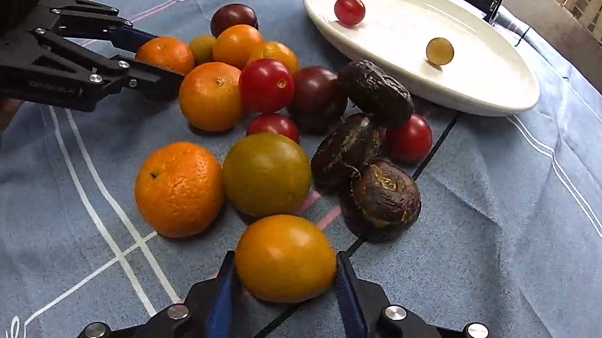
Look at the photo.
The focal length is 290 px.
Q1. Which side is the white plate at (x=487, y=80) on compared to the red fruit at (x=266, y=82) in the image, right or left?
A1. right

Q2. Down or up: in the picture, where is the smooth yellow-orange fruit at (x=284, y=259) compared with the white plate at (x=487, y=80)?
A2. down

Q3. The cloth at (x=497, y=236) is the target. Which way does the smooth yellow-orange fruit at (x=284, y=259) have to move in the image to reach it, right or left?
A3. right

